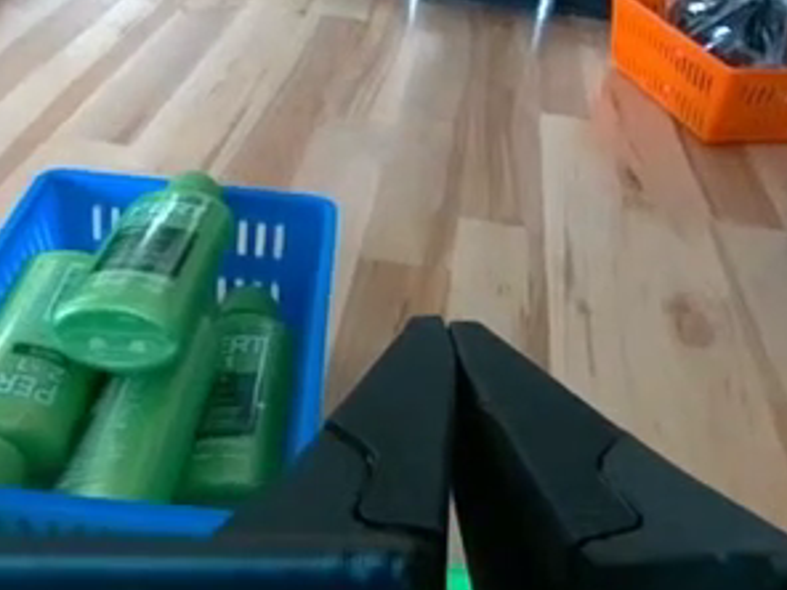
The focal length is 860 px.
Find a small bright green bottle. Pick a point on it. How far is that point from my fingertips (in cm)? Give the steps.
Where the fingertips would meet: pixel (447, 376), depth ≈ 11.0 cm
Small bright green bottle: pixel (134, 447), depth ≈ 23.8 cm
Ahead = object depth - fingertip depth = 23.8 - 11.0 = 12.8 cm
Right of the fingertips ≈ -7.5 cm
Down from the fingertips ≈ 4.2 cm
Straight-line distance = √(ahead² + right² + down²) = √(12.8² + (-7.5)² + 4.2²) = 15.4 cm
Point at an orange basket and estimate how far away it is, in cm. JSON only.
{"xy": [729, 102], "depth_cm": 52.1}
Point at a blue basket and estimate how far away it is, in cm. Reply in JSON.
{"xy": [75, 200], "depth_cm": 32.7}
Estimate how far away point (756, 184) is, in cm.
50.9
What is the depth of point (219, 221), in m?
0.30
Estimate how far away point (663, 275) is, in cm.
41.9
